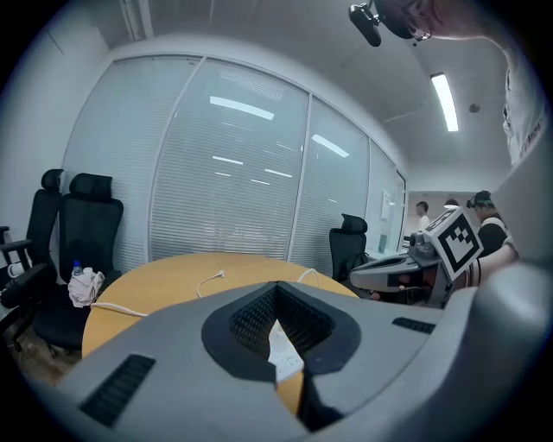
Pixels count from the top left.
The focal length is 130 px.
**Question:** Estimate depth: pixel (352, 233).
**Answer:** ~1100 mm.

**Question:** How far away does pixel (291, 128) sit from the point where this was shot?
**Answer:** ~982 mm.

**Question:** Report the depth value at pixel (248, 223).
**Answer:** ~919 mm.

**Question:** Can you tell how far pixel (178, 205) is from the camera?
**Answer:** ~718 mm.

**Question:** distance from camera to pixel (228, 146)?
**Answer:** ~807 mm.

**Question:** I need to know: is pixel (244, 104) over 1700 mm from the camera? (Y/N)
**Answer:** N.

